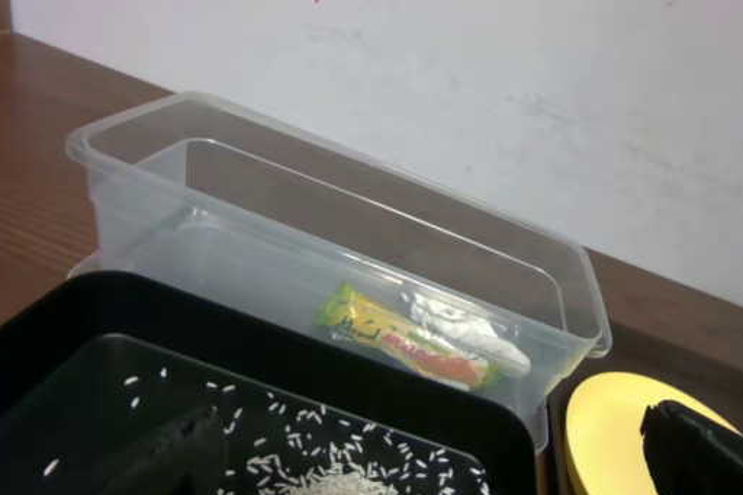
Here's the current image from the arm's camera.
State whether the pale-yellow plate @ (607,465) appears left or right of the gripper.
Right.
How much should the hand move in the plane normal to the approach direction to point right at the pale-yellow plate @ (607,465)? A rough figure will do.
Right 12 centimeters, down 19 centimeters.
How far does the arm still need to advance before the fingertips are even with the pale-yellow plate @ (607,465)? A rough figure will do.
About 16 centimeters.
